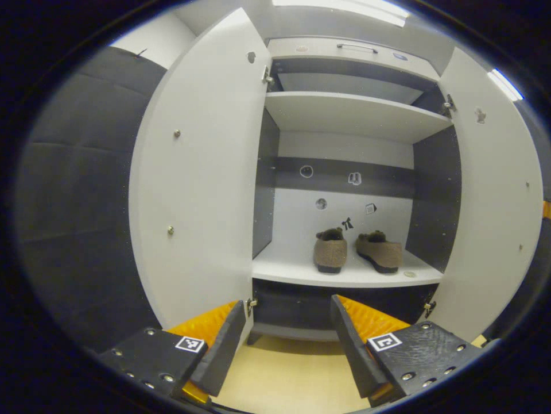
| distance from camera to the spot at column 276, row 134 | 51 cm. |
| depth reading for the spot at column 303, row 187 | 54 cm. |
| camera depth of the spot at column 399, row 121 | 34 cm. |
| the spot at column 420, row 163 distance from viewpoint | 43 cm. |
